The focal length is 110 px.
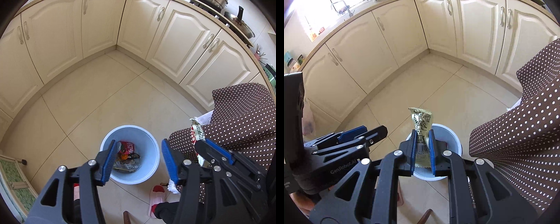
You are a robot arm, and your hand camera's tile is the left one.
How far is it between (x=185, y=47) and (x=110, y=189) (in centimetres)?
110.2

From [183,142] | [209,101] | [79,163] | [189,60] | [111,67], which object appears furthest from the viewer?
[111,67]

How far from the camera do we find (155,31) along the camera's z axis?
0.669 metres

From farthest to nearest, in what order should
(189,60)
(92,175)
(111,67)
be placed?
(111,67) → (189,60) → (92,175)

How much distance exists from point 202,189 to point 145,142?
0.343 m

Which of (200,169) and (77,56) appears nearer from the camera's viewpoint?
(200,169)

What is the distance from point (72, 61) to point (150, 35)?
0.709 meters

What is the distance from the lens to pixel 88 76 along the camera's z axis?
2.657ft

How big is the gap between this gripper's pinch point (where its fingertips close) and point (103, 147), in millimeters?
299

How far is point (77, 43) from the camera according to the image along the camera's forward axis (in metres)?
0.595

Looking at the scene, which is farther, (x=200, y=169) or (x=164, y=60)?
(x=164, y=60)

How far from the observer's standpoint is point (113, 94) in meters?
0.797

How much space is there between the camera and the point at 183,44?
0.623 m

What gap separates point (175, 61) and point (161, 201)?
40.75 inches

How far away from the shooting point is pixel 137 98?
2.745ft

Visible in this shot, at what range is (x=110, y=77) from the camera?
864 mm

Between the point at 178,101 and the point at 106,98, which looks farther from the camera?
the point at 178,101

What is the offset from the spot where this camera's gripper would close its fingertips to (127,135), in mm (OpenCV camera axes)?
(-60, 70, 397)

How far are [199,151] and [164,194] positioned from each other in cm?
62.7

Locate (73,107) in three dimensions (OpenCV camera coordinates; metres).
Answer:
(-0.474, -0.056, 0.665)

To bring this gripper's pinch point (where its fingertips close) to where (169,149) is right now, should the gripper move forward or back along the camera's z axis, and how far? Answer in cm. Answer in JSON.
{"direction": "back", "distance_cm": 3.5}

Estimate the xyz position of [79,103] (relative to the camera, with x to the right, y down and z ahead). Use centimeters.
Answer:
(-43.8, -8.9, 69.2)

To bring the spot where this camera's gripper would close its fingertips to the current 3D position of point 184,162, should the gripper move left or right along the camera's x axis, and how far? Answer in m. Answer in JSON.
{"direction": "right", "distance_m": 0.037}

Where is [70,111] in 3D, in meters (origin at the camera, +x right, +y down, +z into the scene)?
(-0.493, -0.030, 0.646)

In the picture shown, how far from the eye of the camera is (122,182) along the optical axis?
0.335 m

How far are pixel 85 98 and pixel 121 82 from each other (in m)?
0.332

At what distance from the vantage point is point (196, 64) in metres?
0.671
